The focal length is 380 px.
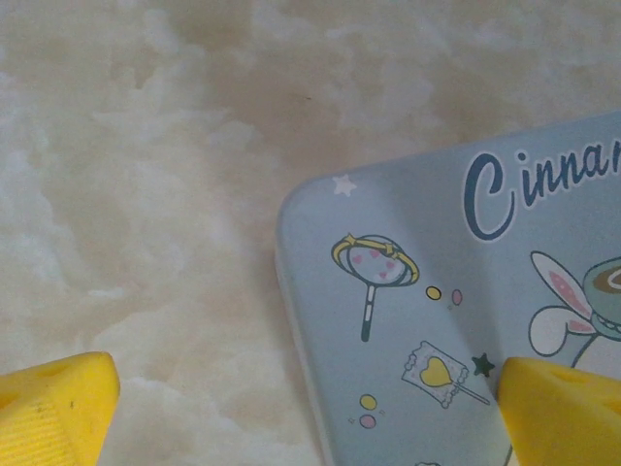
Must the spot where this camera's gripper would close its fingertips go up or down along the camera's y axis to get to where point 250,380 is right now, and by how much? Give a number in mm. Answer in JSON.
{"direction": "down", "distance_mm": 25}

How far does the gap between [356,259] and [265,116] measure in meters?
0.107

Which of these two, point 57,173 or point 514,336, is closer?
point 514,336

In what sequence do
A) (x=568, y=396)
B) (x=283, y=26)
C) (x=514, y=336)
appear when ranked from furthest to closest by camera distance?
(x=283, y=26) → (x=514, y=336) → (x=568, y=396)

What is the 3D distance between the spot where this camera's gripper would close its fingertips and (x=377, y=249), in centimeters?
3.6

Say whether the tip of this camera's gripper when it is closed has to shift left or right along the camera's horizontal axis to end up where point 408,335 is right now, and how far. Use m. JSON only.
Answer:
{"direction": "right", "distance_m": 0.024}

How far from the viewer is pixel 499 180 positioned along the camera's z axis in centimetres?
10.1

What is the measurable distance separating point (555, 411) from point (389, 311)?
0.124 feet

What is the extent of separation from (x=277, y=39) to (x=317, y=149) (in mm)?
58

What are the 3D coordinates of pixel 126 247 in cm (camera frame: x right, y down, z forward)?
(-7.5, 0.5, 16.0)

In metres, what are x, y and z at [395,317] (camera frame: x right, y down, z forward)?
(0.022, 0.020, 0.092)

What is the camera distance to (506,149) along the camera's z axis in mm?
103

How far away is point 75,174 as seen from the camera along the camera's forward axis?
0.162 m

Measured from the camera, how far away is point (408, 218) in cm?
9.6

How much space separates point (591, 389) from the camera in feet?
0.241

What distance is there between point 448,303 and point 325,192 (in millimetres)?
41

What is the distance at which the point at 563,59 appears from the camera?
0.202 metres

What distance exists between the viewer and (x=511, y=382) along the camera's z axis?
0.089 metres

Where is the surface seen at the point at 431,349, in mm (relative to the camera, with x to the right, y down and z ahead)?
(31, 27, 92)

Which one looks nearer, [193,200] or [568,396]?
[568,396]

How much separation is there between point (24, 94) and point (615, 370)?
234mm

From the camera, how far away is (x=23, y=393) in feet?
0.232

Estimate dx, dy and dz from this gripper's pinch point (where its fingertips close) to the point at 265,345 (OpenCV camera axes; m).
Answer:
(-0.017, 0.011, 0.066)

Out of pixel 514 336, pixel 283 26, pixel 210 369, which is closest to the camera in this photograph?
pixel 514 336

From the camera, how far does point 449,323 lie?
0.093m

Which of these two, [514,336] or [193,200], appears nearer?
[514,336]
